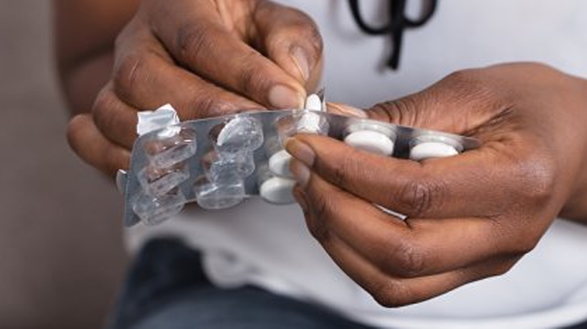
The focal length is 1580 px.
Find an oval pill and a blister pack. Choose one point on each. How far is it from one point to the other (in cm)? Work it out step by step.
Oval pill: at (370, 142), depth ≈ 44.8 cm
Blister pack: at (252, 157), depth ≈ 46.2 cm
Gap across the image ≈ 3.5 cm
Depth gap = 46.2 - 44.8 = 1.4 cm
Straight-line distance = sqrt(gap across the image^2 + depth gap^2) = sqrt(3.5^2 + 1.4^2) = 3.8 cm
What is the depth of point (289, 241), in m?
0.58
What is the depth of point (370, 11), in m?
0.57
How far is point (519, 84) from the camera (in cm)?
48.3
